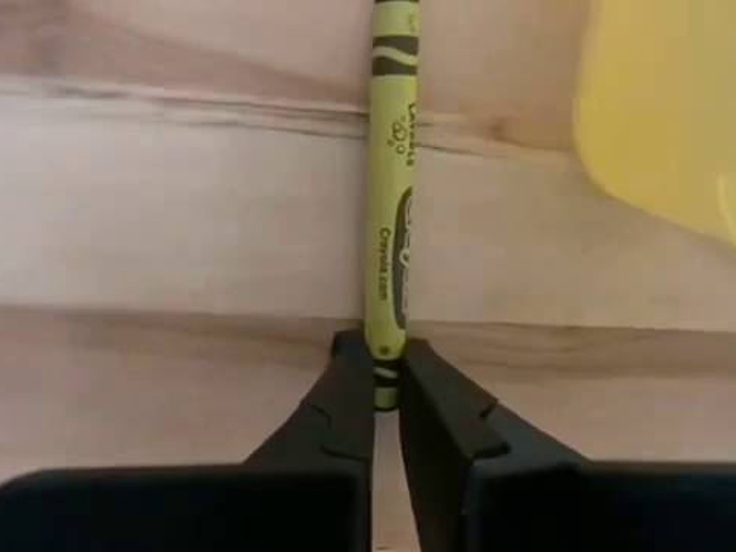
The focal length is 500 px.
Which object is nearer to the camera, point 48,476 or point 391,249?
point 48,476

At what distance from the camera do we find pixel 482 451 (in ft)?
0.201

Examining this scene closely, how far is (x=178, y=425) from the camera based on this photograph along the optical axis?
4.34 inches

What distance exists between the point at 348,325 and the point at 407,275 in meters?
0.018

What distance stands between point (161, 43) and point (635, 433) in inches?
5.46

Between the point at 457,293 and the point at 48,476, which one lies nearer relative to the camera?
the point at 48,476

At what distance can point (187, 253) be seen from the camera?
0.329ft

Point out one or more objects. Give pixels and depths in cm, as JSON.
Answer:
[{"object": "yellow-green crayon", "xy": [390, 201], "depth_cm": 9.7}]

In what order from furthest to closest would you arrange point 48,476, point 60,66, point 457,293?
point 457,293, point 60,66, point 48,476

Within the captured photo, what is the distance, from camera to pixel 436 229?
106mm

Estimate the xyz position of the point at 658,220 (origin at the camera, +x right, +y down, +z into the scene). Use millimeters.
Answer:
(64, -12, 112)

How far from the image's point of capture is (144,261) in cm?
10.0

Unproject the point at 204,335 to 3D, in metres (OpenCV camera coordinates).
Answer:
(-0.035, 0.013, 0.105)

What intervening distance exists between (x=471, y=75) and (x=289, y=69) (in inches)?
1.40

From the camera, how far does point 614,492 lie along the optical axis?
1.38 inches

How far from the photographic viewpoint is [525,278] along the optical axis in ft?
0.366

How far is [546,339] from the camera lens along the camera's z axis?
0.382 ft

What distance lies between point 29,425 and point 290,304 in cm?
6.4
